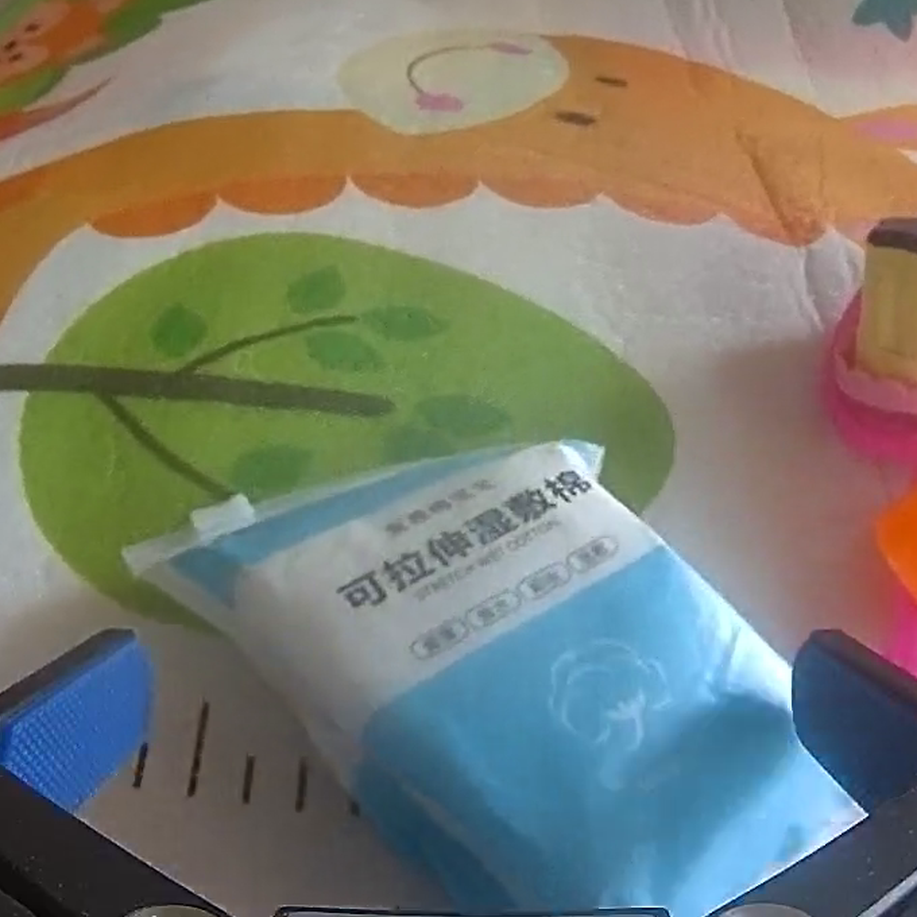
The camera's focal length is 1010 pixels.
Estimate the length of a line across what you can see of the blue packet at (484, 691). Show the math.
Real span: about 6.6 cm
Edge pixels: (362, 807), (654, 533)
Apparent span = sqrt((654 - 362)^2 + (807 - 533)^2) = 400 px
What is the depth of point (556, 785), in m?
0.13
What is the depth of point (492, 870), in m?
0.13
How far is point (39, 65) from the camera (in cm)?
52.4
